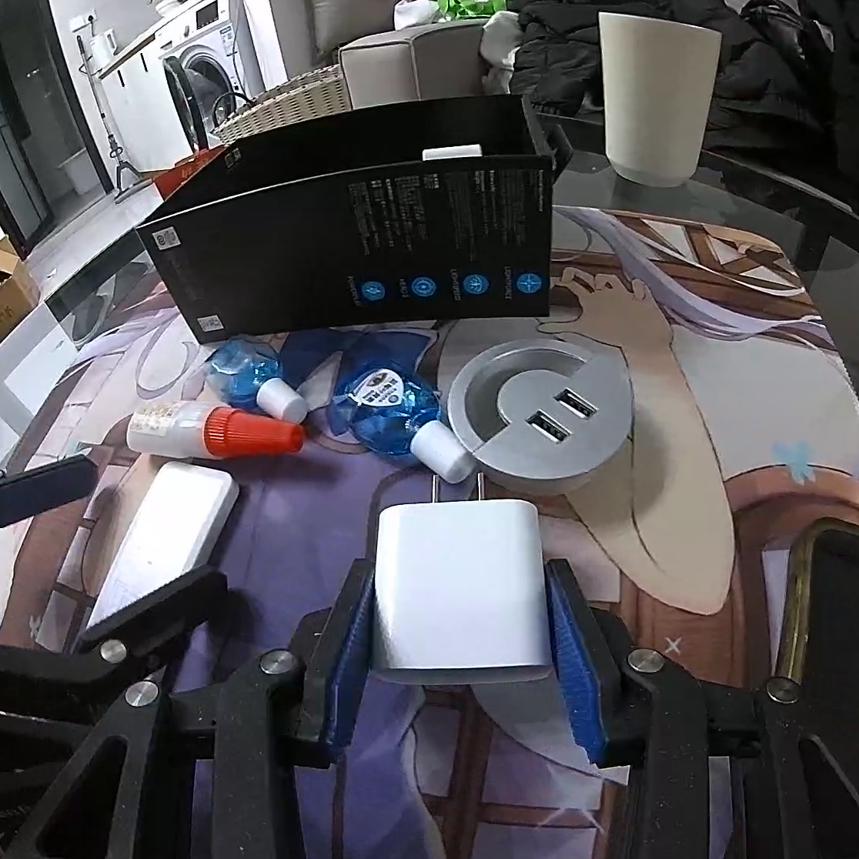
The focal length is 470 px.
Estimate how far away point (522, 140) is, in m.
0.214
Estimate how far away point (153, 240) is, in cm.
15.9
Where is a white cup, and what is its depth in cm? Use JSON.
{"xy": [658, 92], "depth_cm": 21.5}
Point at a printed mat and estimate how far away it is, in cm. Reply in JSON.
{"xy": [708, 423], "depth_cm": 15.5}
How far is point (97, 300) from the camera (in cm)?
30.4
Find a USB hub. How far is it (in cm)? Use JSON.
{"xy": [539, 416], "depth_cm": 14.3}
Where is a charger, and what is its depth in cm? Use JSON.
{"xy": [462, 586], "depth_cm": 10.5}
